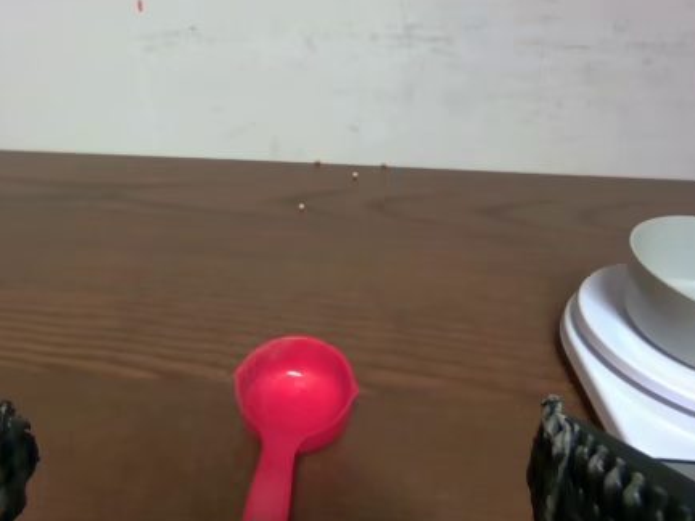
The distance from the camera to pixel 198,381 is 0.312 m.
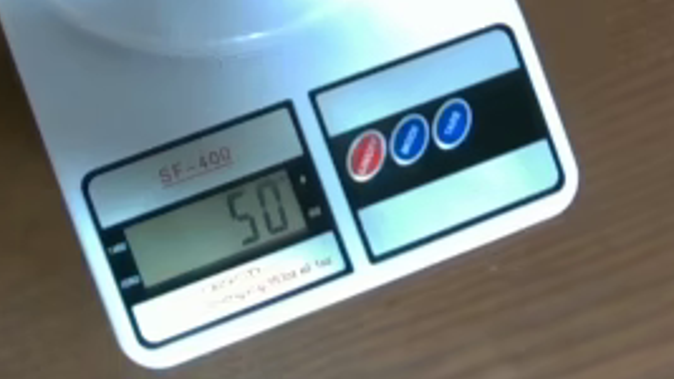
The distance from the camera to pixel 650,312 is 0.292 m.
